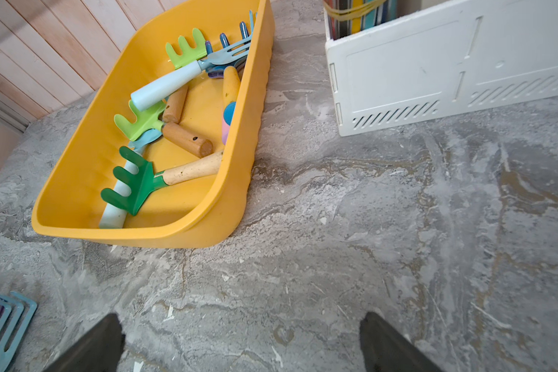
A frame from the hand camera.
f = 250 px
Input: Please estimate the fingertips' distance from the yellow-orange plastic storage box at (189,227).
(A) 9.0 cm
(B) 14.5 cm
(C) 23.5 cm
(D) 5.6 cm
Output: A
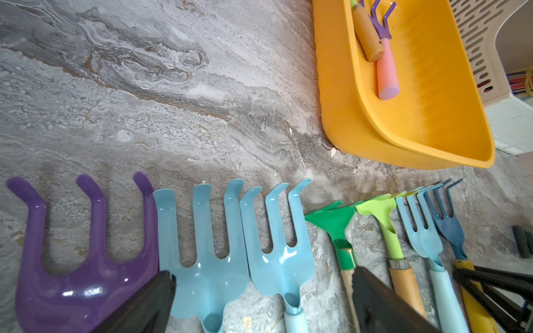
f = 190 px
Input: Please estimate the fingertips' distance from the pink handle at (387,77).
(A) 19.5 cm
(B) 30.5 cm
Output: B
